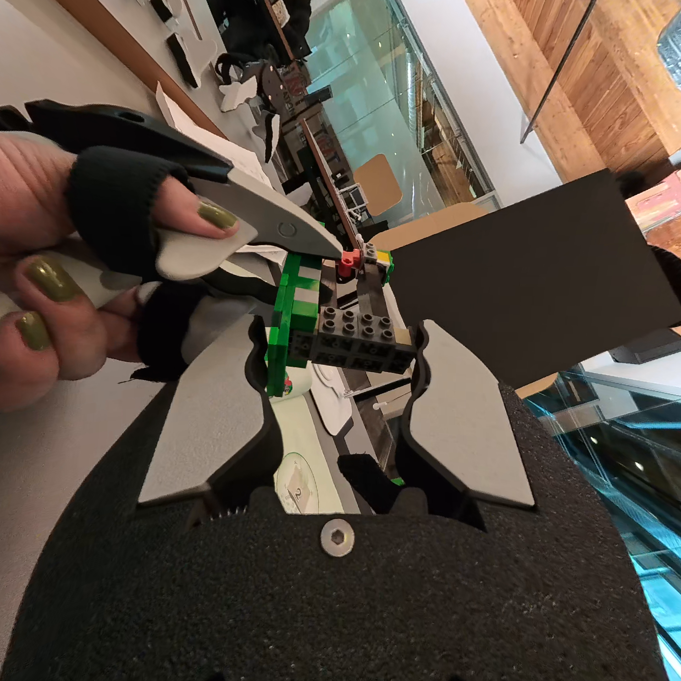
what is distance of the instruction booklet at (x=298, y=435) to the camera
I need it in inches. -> 14.0 in
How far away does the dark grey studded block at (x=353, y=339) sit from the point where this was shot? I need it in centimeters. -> 11.1 cm
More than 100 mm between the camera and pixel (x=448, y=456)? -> No
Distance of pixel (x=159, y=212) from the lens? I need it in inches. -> 3.8 in
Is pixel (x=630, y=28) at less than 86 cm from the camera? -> No
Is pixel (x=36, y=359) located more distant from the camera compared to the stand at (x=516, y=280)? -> No
